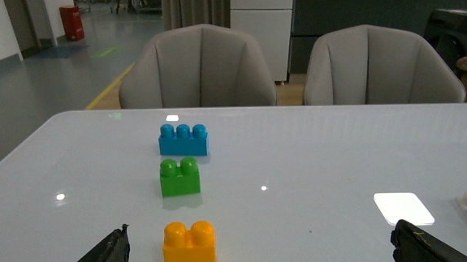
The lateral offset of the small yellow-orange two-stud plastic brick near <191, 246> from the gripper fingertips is 5 cm left.
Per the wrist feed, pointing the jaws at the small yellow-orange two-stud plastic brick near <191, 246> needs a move down.
